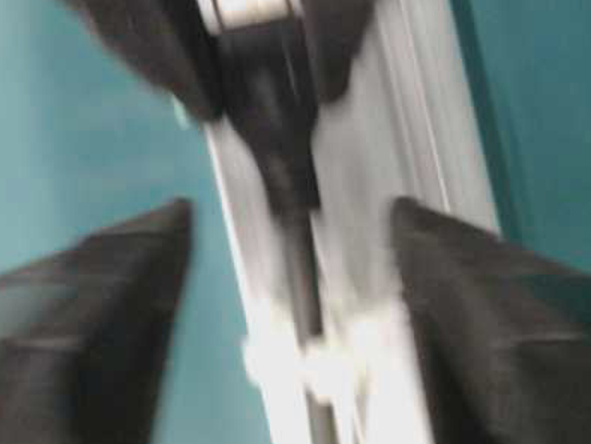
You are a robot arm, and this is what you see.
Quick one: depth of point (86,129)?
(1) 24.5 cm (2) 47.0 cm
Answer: 1
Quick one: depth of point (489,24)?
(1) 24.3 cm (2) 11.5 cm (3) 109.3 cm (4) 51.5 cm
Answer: 1
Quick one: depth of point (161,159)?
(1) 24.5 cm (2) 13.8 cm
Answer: 1
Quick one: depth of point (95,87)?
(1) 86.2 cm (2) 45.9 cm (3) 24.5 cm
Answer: 3
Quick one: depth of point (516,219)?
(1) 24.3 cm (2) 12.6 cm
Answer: 1
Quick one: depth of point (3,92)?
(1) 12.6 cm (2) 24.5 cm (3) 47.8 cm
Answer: 2
